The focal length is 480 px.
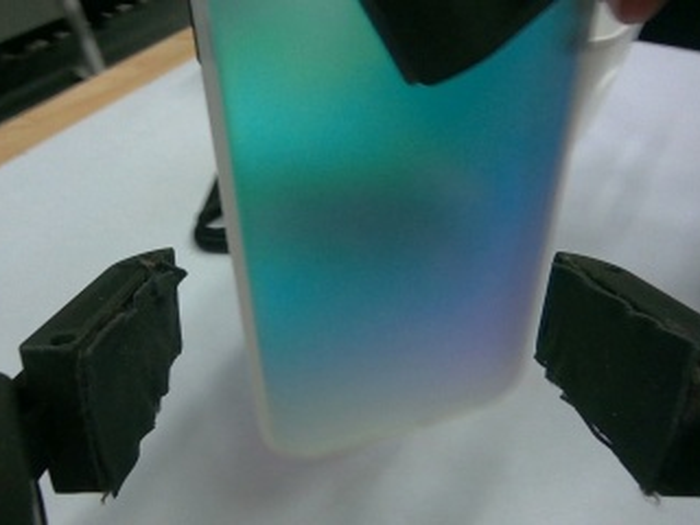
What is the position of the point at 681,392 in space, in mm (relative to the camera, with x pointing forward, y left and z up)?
(72, -48, -19)

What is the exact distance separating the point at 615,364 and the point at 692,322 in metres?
0.01

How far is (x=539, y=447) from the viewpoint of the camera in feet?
0.67

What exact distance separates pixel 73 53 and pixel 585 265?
7.452 feet

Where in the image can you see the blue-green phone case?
(390, 239)

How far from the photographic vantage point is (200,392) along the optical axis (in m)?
0.22

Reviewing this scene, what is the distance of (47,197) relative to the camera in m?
0.31

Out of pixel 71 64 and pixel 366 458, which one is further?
pixel 71 64

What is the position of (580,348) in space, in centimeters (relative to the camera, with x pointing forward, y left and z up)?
(9.3, -4.4, -1.6)

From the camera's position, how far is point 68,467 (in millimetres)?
66

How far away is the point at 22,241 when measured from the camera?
28.4 cm

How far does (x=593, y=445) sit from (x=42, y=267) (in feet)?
0.99

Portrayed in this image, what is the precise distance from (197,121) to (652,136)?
33.5 centimetres

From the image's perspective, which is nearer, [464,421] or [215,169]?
[464,421]

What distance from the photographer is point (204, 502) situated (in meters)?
0.19

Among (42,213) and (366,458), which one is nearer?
(366,458)

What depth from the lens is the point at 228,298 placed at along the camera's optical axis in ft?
0.83

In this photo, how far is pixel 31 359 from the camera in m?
0.06
